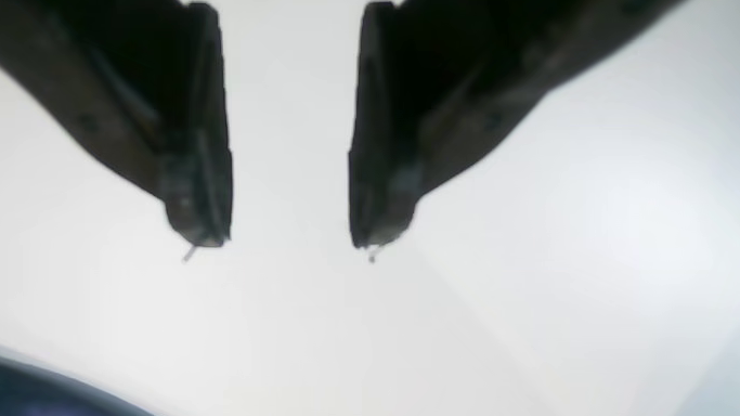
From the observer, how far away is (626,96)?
0.995ft

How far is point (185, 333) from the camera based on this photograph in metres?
0.266

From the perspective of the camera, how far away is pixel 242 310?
27.2 cm

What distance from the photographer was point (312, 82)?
24.3 centimetres

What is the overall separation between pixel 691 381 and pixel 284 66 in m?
0.319

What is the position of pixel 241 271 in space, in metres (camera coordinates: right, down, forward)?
(-0.061, 0.032, 0.265)

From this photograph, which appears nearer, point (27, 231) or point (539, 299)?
point (27, 231)

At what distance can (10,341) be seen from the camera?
239 mm

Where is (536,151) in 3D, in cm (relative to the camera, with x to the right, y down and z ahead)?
(8.4, -2.9, 29.7)

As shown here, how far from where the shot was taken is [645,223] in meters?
0.337

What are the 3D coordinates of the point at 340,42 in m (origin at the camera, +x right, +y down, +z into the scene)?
(-0.011, -0.073, 0.241)

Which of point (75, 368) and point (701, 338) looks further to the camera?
point (701, 338)

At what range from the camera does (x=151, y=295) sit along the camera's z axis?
0.253 m

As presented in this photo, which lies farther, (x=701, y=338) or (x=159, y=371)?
(x=701, y=338)

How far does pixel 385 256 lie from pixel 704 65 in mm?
187

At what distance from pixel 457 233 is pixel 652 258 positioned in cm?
11.9

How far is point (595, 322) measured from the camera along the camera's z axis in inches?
13.76

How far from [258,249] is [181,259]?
36 mm

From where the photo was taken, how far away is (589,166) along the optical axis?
0.311 metres

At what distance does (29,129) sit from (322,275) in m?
0.149

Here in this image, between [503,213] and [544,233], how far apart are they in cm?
2.8
